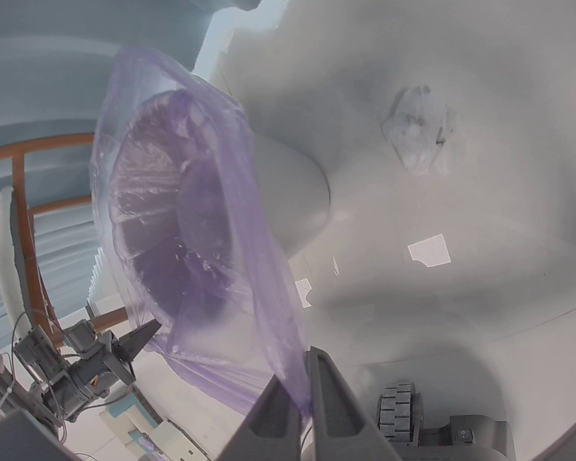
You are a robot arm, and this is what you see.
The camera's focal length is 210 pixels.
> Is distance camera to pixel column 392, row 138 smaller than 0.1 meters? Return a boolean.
False
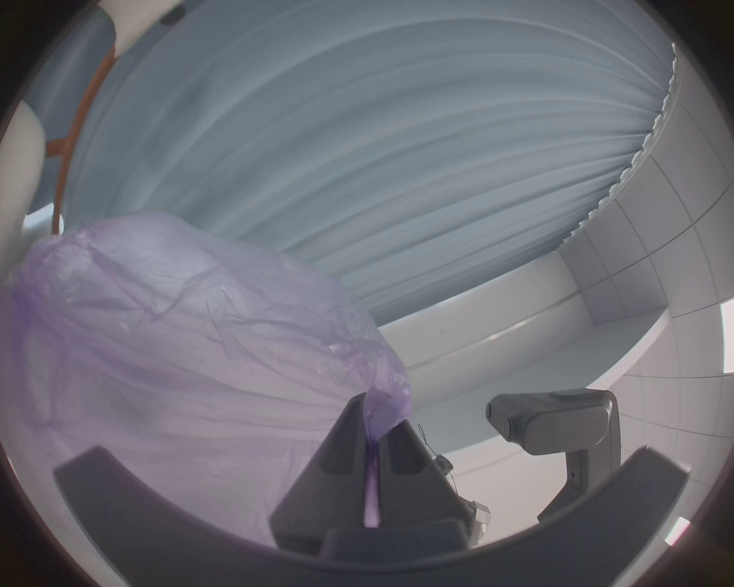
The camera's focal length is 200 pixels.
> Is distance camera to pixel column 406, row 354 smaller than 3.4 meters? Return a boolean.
True
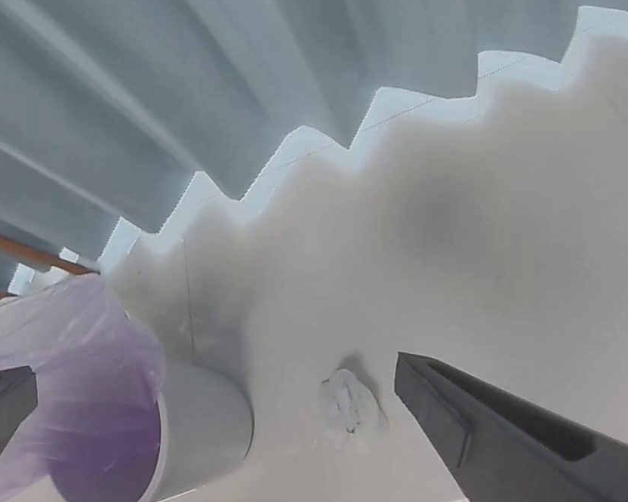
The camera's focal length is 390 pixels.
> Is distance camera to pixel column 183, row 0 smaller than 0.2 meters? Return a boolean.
False
